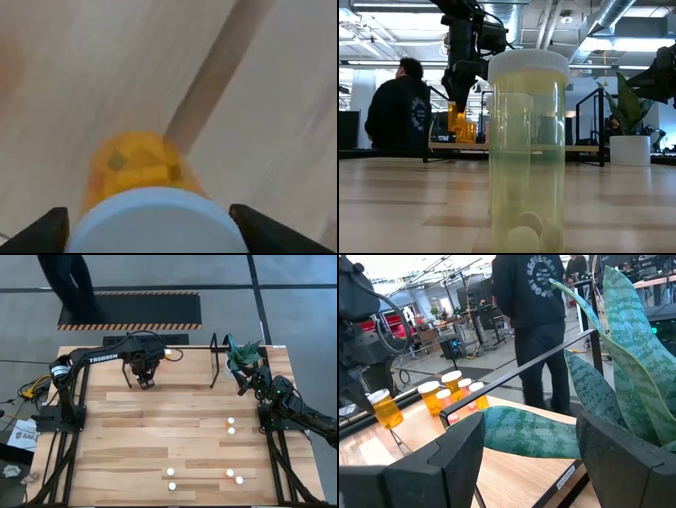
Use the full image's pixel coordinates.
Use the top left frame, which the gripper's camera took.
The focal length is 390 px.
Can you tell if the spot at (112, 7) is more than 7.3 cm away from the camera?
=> Yes
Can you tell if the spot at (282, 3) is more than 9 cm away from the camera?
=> Yes
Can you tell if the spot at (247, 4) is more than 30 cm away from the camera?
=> No
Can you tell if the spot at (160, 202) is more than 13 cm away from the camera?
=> No
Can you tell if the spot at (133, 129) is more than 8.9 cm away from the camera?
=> Yes
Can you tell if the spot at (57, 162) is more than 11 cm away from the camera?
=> Yes
